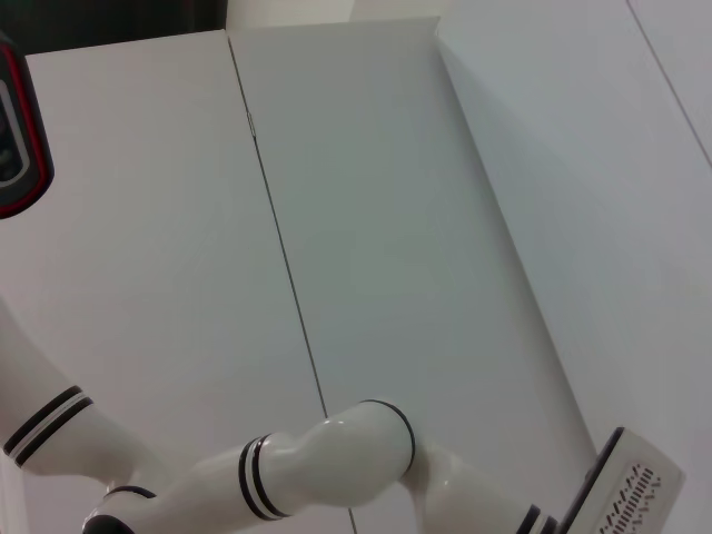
What's the z-distance of the surface at (521,177) from the camera? I need it in centimeters.
Answer:
109.9 centimetres
From the surface at (57,105), how far is the surface at (488,187)? I need it in centimeters.
Answer:
73.1 centimetres
Measure the straight-line distance from the surface at (16,514) to the surface at (521,177). I need it in centimeters.
Answer:
86.8 centimetres
Distance of the surface at (16,514) from the lens? I need it in centimeters.
Answer:
85.9 centimetres
How far from the camera would you say the surface at (488,187) is? I need it in centimeters.
Answer:
119.6 centimetres
What's the straight distance from the surface at (306,167) over to the surface at (470,431)? I need it in centimeters.
Answer:
50.5 centimetres
Estimate depth: the surface at (470,431). I need it in centimeters.
Answer:
101.9 centimetres
